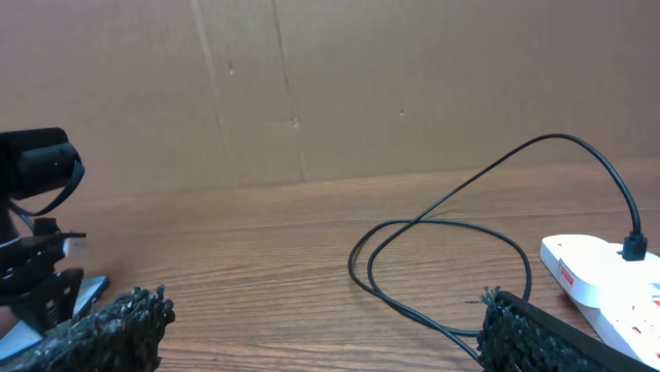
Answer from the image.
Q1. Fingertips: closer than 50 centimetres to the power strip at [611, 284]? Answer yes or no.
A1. Yes

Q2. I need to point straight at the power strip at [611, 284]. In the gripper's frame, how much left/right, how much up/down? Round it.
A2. Right by 22 centimetres; down by 11 centimetres

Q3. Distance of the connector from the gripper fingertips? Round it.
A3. Approximately 30 centimetres

